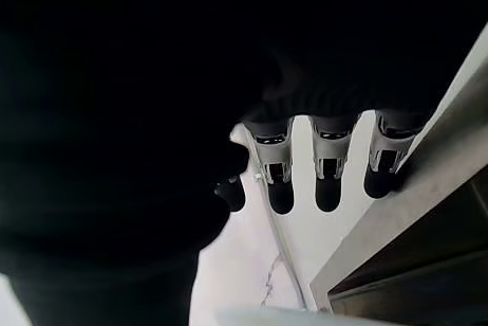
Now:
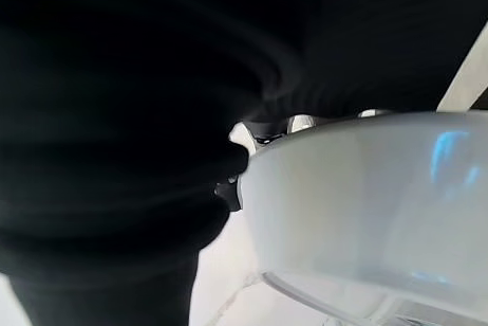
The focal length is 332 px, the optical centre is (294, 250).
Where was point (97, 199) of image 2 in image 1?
on the gripper
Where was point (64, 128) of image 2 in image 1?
on the gripper
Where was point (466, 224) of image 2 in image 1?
out of view
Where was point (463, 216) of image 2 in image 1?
out of view
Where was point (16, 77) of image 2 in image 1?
on the gripper
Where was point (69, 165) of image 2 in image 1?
on the gripper
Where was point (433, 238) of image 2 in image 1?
out of view
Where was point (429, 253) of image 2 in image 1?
out of view
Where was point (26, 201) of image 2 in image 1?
on the gripper
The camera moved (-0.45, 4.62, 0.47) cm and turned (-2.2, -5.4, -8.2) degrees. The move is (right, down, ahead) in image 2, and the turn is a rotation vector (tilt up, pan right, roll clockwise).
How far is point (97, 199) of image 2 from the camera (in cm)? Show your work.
In image 1: it moves with the camera, so can't triangulate
Depth ≈ 4.9 cm
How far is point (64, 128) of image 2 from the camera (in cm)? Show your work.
In image 1: it moves with the camera, so can't triangulate
Depth ≈ 4.5 cm
